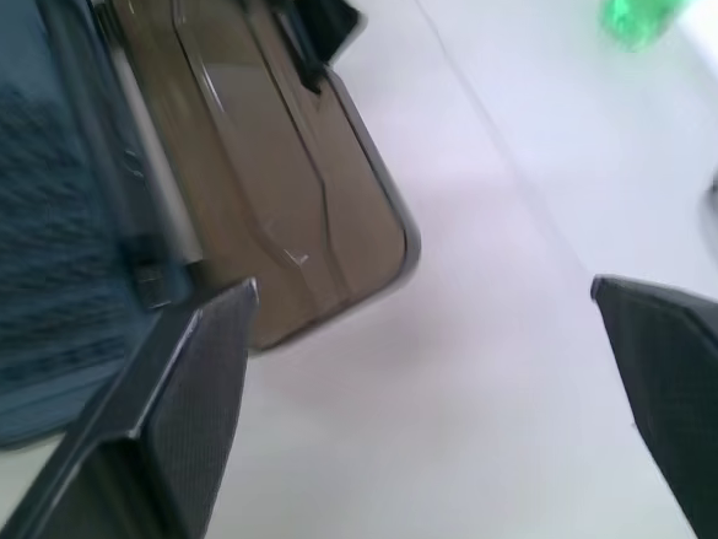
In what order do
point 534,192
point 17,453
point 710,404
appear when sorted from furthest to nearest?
point 534,192
point 17,453
point 710,404

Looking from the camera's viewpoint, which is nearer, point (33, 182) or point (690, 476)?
point (690, 476)

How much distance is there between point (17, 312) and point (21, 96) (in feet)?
0.295

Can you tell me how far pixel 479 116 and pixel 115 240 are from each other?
0.885 ft

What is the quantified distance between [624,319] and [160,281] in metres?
0.156

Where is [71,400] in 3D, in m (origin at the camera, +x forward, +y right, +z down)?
(0.155, -0.093, 0.043)

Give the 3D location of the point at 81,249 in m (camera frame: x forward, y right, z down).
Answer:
(0.177, -0.103, -0.007)

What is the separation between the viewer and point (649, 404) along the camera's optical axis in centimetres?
8.2

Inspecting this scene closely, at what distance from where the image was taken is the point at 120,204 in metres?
0.189

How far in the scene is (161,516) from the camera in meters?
0.062

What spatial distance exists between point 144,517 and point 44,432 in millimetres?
117

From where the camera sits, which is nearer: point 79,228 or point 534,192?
point 79,228

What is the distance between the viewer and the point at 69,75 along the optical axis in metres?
0.201

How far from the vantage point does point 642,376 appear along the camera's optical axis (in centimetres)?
8.5

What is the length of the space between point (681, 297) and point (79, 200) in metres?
0.194

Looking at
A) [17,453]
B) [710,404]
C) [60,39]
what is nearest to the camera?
[710,404]

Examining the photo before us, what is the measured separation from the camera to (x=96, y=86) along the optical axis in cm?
20.4

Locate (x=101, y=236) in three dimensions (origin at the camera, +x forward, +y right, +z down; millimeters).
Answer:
(182, -98, -13)

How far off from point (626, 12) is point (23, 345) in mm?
540

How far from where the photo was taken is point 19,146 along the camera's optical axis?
0.180 m

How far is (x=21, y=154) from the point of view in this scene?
0.589 ft

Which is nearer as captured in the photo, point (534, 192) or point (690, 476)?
point (690, 476)

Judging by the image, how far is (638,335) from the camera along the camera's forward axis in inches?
3.35
